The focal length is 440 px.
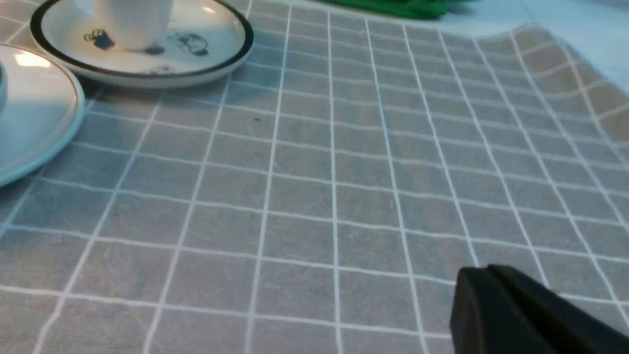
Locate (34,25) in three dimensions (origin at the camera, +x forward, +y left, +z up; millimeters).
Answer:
(378, 245, 136)

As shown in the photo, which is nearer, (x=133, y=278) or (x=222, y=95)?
(x=133, y=278)

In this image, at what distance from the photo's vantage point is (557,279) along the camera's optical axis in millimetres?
317

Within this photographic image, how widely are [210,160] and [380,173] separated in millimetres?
134

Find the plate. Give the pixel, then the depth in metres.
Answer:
[34, 107], 0.322 metres

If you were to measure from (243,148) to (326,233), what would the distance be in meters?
0.102

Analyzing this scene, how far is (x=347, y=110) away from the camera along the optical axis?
420mm

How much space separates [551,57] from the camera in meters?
0.552

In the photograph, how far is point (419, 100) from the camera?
45.8 cm

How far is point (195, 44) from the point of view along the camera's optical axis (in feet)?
1.449

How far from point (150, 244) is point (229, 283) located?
0.055 meters

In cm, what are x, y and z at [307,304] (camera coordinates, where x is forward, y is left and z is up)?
(26.2, 0.9, -7.0)

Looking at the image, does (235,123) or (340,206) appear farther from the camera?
(235,123)

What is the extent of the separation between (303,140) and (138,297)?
0.183m

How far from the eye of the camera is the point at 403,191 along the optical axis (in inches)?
13.88

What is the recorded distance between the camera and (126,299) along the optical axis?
242 mm

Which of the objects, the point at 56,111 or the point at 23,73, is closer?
the point at 56,111

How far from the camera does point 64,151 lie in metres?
0.312
